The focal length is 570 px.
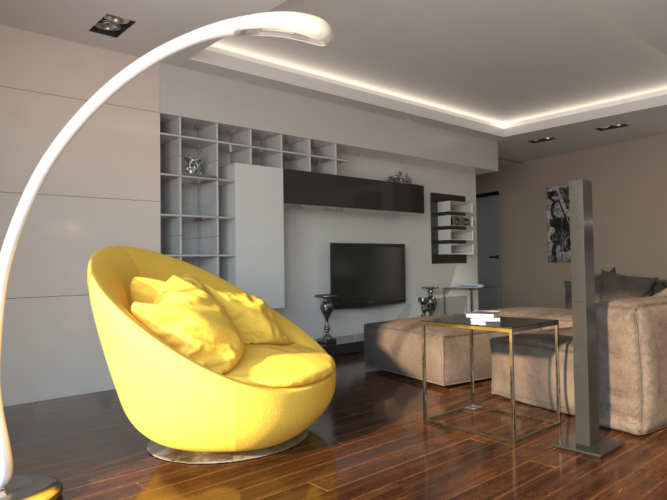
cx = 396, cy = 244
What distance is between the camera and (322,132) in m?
5.62

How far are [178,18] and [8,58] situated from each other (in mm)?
1174

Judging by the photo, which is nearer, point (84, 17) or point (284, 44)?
point (84, 17)

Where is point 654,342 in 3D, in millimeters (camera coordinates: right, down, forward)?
(1296, 492, 2883)

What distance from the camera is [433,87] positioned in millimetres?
5900

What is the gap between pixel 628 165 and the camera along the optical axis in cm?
781

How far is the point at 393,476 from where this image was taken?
2.39 meters

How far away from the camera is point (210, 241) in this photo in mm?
4879

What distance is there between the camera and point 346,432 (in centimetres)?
301

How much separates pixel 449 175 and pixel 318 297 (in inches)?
111

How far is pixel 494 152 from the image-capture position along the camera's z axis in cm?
766

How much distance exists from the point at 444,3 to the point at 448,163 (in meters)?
3.10

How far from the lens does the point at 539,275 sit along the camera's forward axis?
9.06m

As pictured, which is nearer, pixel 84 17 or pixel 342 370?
pixel 84 17

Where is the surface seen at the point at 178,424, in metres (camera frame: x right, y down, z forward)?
(-0.88, 0.73, 2.30)

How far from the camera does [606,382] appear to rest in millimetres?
2988

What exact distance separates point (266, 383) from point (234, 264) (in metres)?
2.61

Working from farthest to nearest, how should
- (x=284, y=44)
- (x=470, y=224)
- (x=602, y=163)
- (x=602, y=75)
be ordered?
(x=602, y=163)
(x=470, y=224)
(x=602, y=75)
(x=284, y=44)

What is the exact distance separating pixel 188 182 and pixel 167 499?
325 centimetres

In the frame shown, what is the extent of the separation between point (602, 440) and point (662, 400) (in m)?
0.41

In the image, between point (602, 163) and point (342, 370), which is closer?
point (342, 370)

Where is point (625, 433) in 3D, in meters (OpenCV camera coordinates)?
(1.17, 0.96, 2.92)

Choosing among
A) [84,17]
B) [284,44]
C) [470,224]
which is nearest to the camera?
[84,17]
